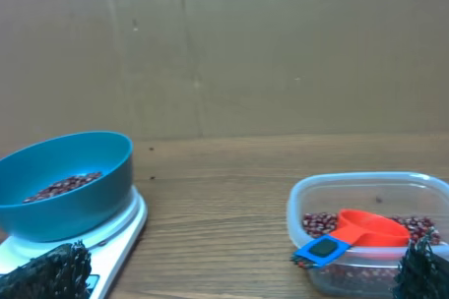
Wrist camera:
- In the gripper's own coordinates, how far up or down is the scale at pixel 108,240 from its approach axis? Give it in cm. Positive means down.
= 17.2
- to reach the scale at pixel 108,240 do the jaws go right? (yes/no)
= no
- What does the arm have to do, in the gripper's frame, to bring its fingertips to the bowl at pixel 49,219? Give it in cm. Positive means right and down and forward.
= -19.1, 12.2, 17.4
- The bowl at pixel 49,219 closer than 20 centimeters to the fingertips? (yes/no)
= no
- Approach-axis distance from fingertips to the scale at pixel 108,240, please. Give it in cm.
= 20.2
